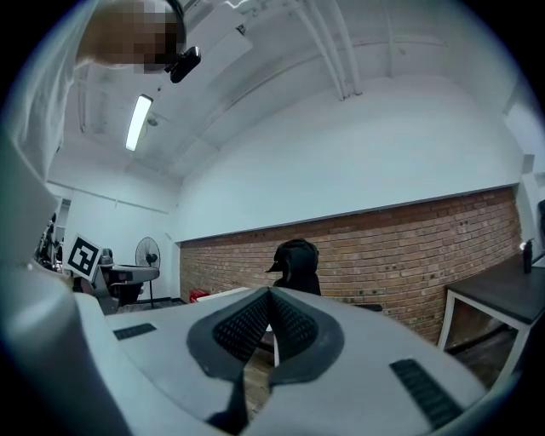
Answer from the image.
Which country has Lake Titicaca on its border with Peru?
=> Bolivia
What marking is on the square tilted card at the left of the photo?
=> It has a blocky black-and-white pattern, like a fiducial marker.
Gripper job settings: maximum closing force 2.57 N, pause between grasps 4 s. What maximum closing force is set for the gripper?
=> The maximum closing force is set to 2.57 N.
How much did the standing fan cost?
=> Can't tell from the photo
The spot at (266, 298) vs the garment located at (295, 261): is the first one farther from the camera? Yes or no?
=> No
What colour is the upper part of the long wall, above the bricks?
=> White
